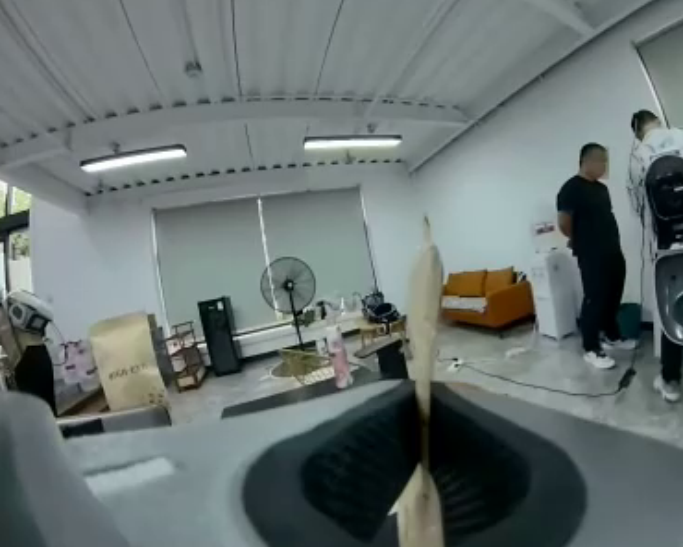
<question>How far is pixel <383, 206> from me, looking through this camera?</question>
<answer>Somewhere near 202.4in.</answer>
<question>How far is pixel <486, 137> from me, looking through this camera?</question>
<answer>Somewhere near 123.1in.</answer>
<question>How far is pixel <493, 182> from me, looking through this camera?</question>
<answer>Somewhere near 125.9in.</answer>
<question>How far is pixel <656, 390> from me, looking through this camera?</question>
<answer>Somewhere near 36.7in.</answer>
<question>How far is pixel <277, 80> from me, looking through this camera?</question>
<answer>Somewhere near 93.2in.</answer>
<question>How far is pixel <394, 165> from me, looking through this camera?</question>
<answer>Somewhere near 203.0in.</answer>
